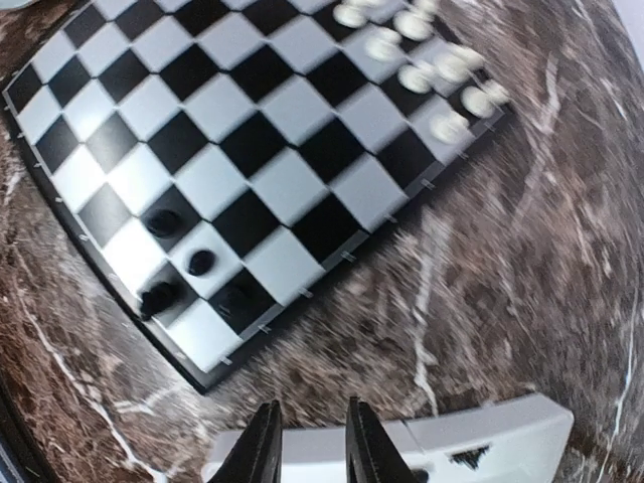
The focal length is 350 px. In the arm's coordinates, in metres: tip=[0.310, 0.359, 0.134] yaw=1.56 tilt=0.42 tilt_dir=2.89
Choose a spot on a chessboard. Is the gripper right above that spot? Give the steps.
Chessboard: at (222, 150)
Where the gripper would land: (295, 326)
Offset right in the picture ≈ -0.041 m
Offset up in the picture ≈ 0.101 m
Picture right, in the arm's axes = (cos(yaw), sin(yaw)) = (cos(1.56), sin(1.56)) = (0.011, 1.000)
Picture up, in the arm's axes = (-sin(yaw), cos(yaw)) = (-1.000, 0.011)
Move = offset right × picture right + offset up × picture up = -0.041 × (0.011, 1.000) + 0.101 × (-1.000, 0.011) = (-0.101, -0.040) m
Goal = tip + move = (0.310, 0.359) + (-0.101, -0.040) = (0.209, 0.319) m
Distance to move = √((-0.101)² + (-0.040)²) = 0.109 m
Lined up (within 0.02 m)? 0.109 ≥ 0.02, so no
